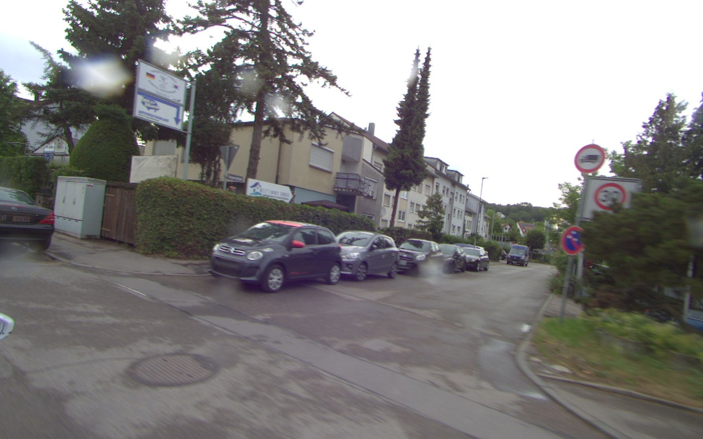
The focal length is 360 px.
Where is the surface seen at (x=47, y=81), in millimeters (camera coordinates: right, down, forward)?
(-12676, -5915, 14962)

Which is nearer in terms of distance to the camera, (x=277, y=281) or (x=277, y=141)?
(x=277, y=281)

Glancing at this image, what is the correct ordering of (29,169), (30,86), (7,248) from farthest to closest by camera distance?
1. (30,86)
2. (29,169)
3. (7,248)

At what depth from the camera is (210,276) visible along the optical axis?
8.05 meters

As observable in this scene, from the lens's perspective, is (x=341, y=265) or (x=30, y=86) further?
(x=30, y=86)

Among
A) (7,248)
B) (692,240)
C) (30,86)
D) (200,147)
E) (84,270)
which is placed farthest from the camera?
(30,86)

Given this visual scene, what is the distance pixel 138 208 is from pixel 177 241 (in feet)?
4.65

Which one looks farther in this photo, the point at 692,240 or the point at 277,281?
the point at 277,281

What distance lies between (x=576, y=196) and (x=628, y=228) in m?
21.7

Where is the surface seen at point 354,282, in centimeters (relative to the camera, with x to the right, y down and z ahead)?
(5, 143, 1000)

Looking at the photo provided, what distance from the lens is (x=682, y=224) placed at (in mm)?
5144

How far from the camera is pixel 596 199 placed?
7.36 metres

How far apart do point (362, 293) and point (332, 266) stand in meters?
1.12

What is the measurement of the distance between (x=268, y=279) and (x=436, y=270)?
11110 mm

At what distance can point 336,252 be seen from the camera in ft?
30.9

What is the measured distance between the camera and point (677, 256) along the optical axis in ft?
16.5

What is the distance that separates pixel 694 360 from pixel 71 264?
10.5 m

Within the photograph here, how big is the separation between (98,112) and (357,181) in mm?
13475

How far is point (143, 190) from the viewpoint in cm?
932

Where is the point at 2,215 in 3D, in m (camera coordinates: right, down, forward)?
(-6.84, -0.27, 7.03)

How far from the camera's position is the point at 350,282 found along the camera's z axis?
394 inches

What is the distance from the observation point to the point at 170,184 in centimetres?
914

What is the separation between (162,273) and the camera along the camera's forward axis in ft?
25.1
